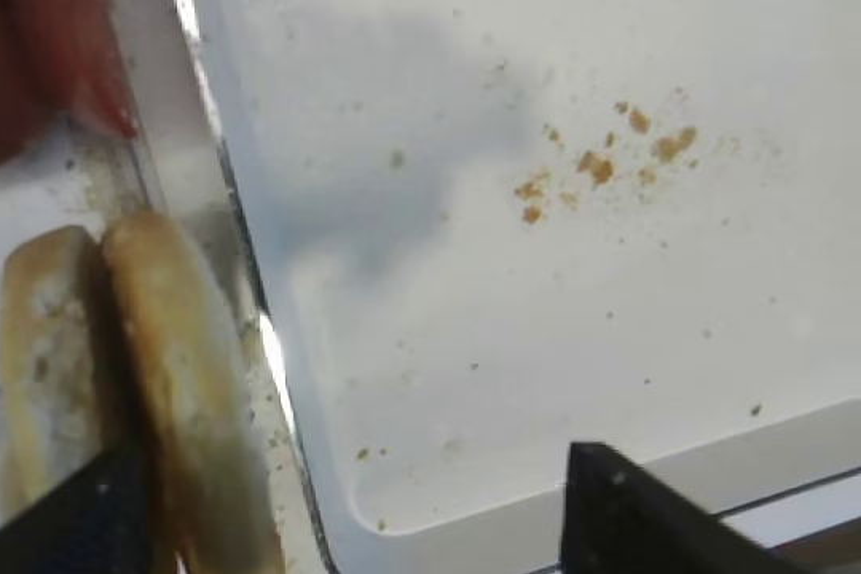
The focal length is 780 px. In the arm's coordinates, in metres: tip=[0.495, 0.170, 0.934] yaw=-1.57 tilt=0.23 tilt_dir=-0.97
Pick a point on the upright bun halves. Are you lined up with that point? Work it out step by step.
Upright bun halves: pixel (184, 423)
Where the gripper would land: (282, 333)
Gap right in the picture ~ -0.026 m
Gap up in the picture ~ 0.011 m, ignoring height (the point only appears below the landing spot because of the viewpoint)
Picture right, in the arm's axes = (cos(yaw), sin(yaw)) = (cos(-1.57), sin(-1.57)) = (0.001, -1.000)
Picture up, in the arm's axes = (-sin(yaw), cos(yaw)) = (1.000, 0.001)
Move = gap right * picture right + gap up * picture up = -0.026 * (0.001, -1.000) + 0.011 * (1.000, 0.001) = (0.011, 0.026) m
New position = tip + move = (0.495, 0.170) + (0.011, 0.026) = (0.506, 0.196) m
Distance to move = sqrt(0.011**2 + 0.026**2) = 0.028 m
Lined up (within 0.02 m)? 0.028 >= 0.02, so no
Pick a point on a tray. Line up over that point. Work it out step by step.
Tray: pixel (479, 550)
Where the gripper would land: (282, 333)
Gap right in the picture ~ 0.057 m
Gap up in the picture ~ -0.069 m
Picture right, in the arm's axes = (cos(yaw), sin(yaw)) = (cos(-1.57), sin(-1.57)) = (0.001, -1.000)
Picture up, in the arm's axes = (-sin(yaw), cos(yaw)) = (1.000, 0.001)
Move = gap right * picture right + gap up * picture up = 0.057 * (0.001, -1.000) + (-0.069) * (1.000, 0.001) = (-0.069, -0.057) m
New position = tip + move = (0.495, 0.170) + (-0.069, -0.057) = (0.426, 0.113) m
Distance to move = sqrt((-0.069)**2 + (-0.057)**2) = 0.089 m
Lined up before the move (within 0.02 m)? 0.089 >= 0.02, so no
